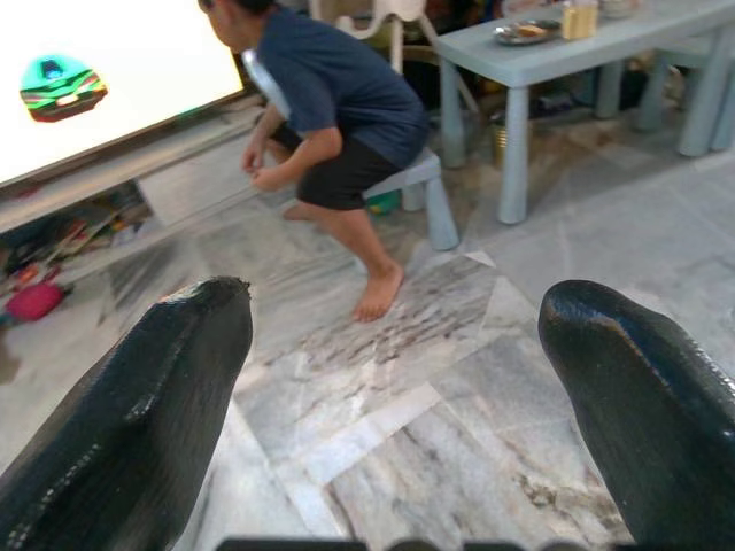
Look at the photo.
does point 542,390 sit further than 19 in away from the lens yes
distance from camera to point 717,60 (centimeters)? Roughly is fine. Close to 130 cm.
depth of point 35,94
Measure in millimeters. Approximately 1399 mm.
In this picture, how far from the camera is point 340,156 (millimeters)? 1045 mm, roughly.
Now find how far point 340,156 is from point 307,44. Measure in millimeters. Somewhere around 236 mm.
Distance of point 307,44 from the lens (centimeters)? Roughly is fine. Around 96 cm.
